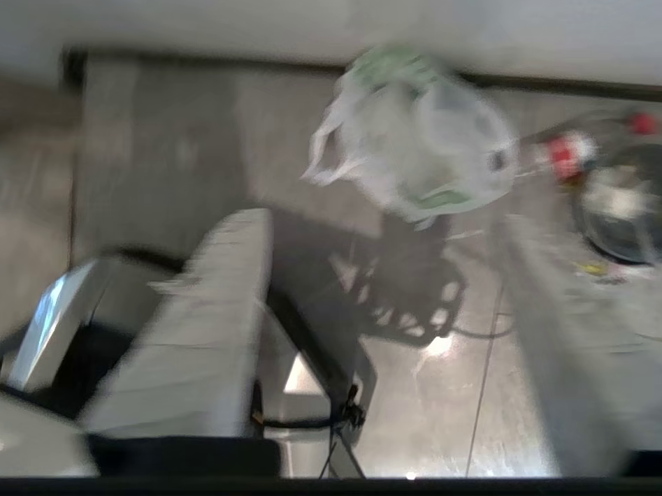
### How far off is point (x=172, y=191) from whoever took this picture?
859 millimetres.

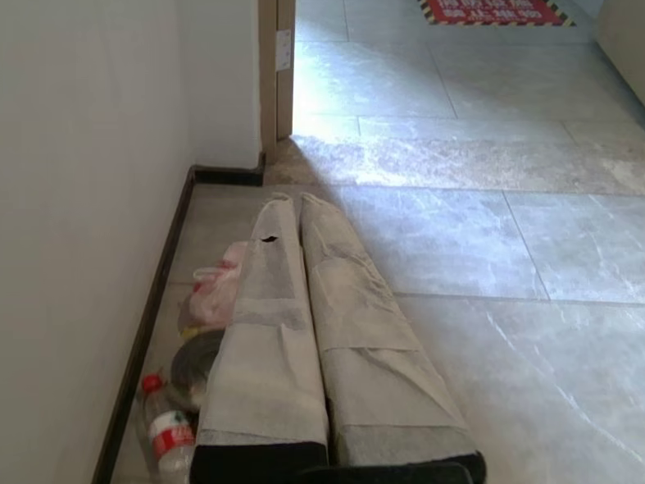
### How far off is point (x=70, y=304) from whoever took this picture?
626 millimetres.

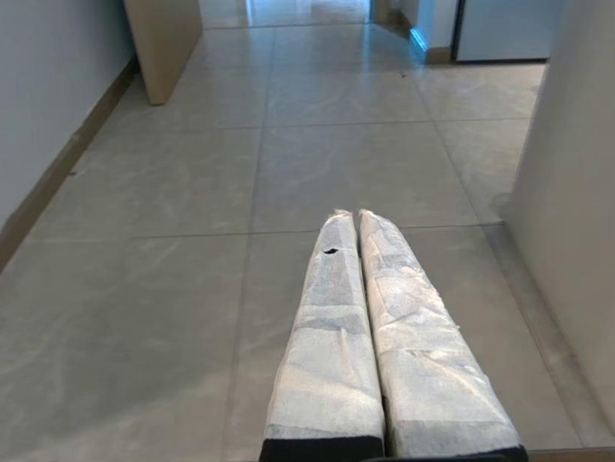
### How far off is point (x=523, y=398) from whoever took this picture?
860 millimetres.

